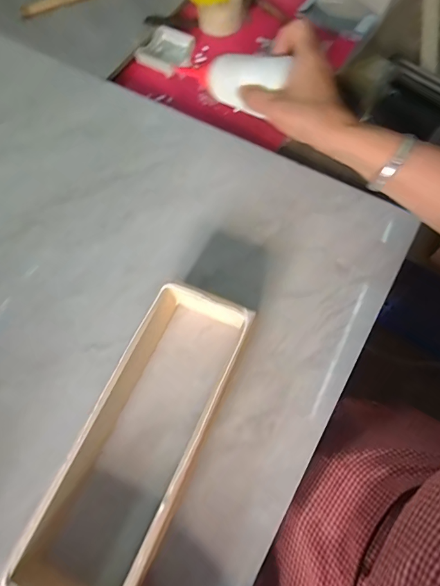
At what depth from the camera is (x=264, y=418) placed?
392 mm

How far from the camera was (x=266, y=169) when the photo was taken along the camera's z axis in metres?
0.493

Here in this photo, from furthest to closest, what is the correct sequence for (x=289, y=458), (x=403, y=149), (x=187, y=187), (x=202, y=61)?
1. (x=202, y=61)
2. (x=187, y=187)
3. (x=289, y=458)
4. (x=403, y=149)

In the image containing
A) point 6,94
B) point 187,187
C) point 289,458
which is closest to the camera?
point 289,458

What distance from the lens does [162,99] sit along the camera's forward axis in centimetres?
58.0

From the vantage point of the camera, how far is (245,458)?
38.2 centimetres

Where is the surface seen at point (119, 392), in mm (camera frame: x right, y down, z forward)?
(-104, 102, 405)

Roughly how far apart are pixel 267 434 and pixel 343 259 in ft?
0.701

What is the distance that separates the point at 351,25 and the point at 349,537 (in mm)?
717

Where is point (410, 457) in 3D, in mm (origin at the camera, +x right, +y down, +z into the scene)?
(183, 157, 368)

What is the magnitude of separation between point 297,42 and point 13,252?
41.1cm

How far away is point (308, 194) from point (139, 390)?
1.029 ft

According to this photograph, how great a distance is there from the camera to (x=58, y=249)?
47.7 cm

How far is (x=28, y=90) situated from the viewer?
556 millimetres

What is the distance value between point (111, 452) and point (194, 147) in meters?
0.381

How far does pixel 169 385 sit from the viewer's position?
416 mm

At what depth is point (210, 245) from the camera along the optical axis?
0.461 m

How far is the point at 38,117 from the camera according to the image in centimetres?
54.6

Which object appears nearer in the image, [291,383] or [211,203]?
[291,383]

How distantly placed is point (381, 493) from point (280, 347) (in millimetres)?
160

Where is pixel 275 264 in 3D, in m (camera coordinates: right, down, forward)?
(0.068, -0.036, 0.454)

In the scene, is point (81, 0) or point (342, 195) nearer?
point (342, 195)

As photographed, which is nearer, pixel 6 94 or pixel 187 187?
pixel 187 187
